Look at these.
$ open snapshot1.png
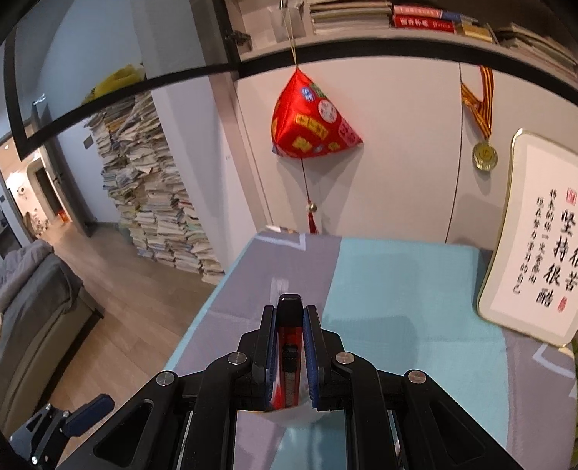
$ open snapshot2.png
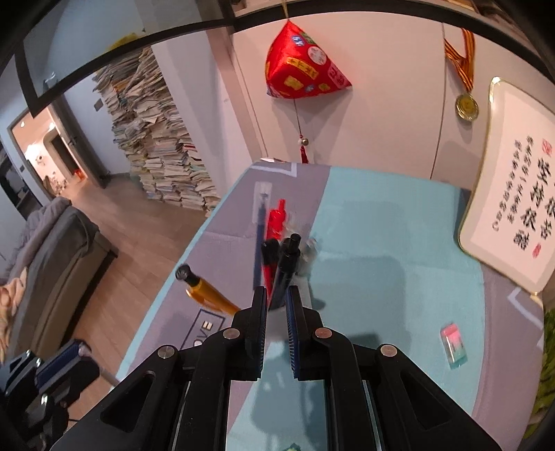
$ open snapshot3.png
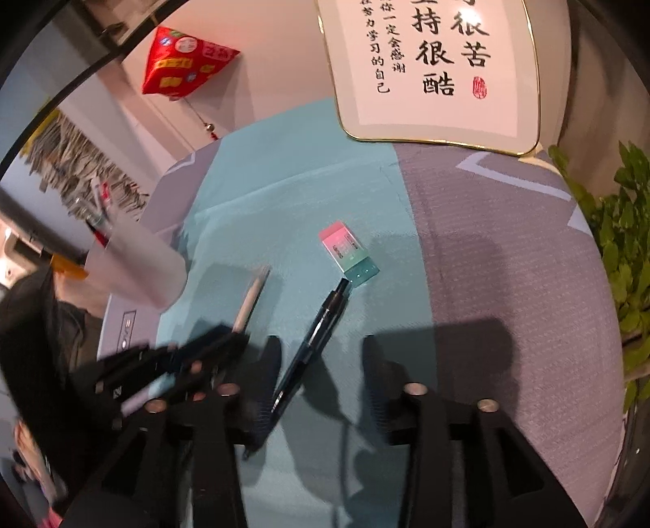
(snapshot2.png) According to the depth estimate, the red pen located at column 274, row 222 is 6 inches from the camera.
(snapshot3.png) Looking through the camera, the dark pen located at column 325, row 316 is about 6 inches away.
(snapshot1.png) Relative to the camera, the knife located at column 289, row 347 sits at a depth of 5 inches.
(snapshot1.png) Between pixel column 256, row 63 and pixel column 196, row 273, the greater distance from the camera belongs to pixel column 196, row 273.
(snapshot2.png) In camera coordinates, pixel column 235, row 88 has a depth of 19 inches.
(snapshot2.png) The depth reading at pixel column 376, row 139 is 19 inches.
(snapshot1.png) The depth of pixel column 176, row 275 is 49 inches.
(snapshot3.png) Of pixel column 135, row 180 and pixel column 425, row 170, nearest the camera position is pixel column 425, row 170.
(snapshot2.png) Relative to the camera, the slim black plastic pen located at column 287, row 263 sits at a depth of 5 inches.
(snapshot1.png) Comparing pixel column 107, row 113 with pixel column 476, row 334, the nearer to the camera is pixel column 476, row 334.
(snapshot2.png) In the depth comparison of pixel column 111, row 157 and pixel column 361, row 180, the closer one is pixel column 361, row 180.
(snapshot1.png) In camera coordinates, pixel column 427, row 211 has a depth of 21 inches.
